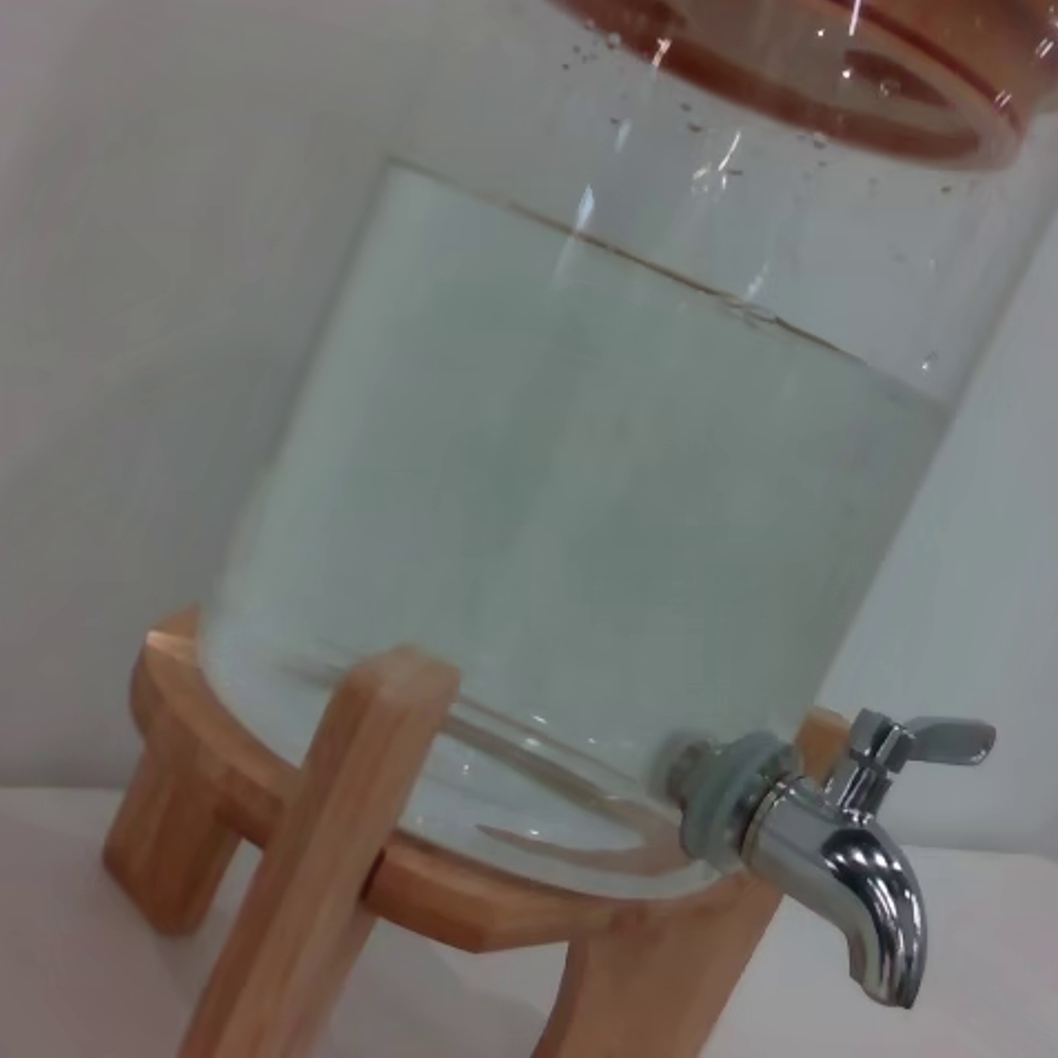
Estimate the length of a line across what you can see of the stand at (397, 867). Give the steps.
Actual span ≈ 19.4 cm
Opposite edges: (114, 822), (764, 927)
Span in the image = √((764 - 114)² + (927 - 822)²) = 658 px
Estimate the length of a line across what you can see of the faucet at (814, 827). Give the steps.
Actual span ≈ 5.0 cm
Opposite edges: (669, 783), (902, 854)
Span in the image = √((902 - 669)² + (854 - 783)²) = 244 px
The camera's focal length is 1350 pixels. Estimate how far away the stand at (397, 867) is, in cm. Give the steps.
Depth = focal length · actual span / span in the image = 1350 · 19.4 / 658 = 39.8 cm
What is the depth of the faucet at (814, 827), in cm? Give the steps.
Depth = focal length · actual span / span in the image = 1350 · 5.0 / 244 = 27.7 cm
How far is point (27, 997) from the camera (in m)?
0.343
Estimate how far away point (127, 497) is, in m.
0.419
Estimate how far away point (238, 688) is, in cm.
30.1
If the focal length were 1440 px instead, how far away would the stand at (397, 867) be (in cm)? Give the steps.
Depth = focal length · actual span / span in the image = 1440 · 19.4 / 658 = 42.5 cm
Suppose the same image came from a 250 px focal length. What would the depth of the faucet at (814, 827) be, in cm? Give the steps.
Depth = focal length · actual span / span in the image = 250 · 5.0 / 244 = 5.1 cm
